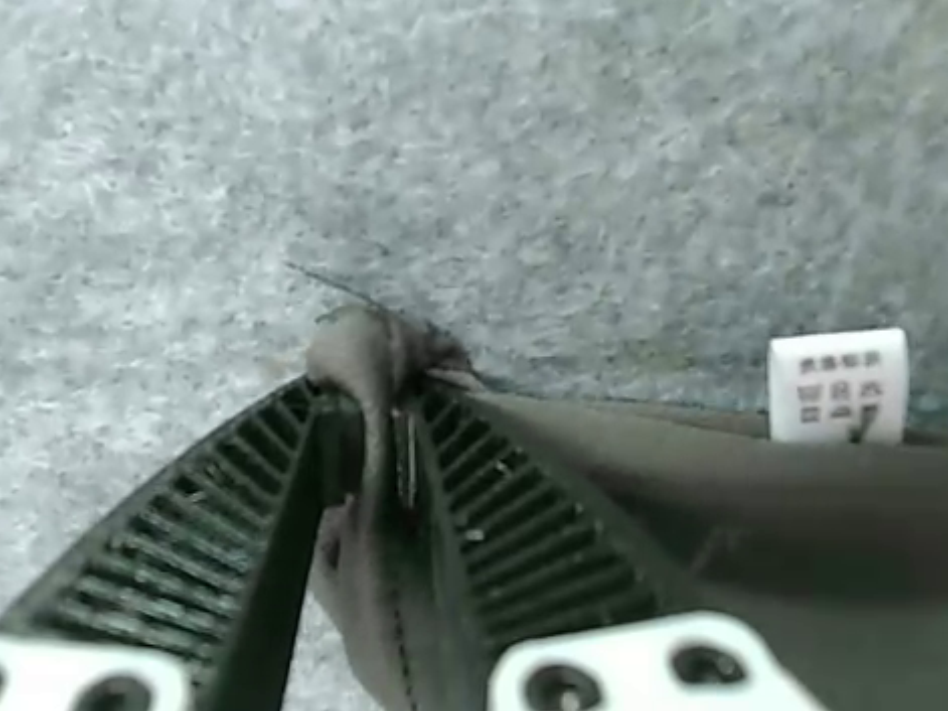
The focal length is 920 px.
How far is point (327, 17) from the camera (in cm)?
10.6
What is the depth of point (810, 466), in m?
0.110
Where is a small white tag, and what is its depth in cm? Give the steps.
Position in the image: (840, 385)
Endpoints: (769, 385), (906, 385)
Size in the image = 906 - 769 = 137 px
Real size ≈ 1.6 cm
Distance from the camera = focal length · real size / size in the image = 920 · 1.6 / 137 = 10.7 cm
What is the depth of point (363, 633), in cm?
12.4
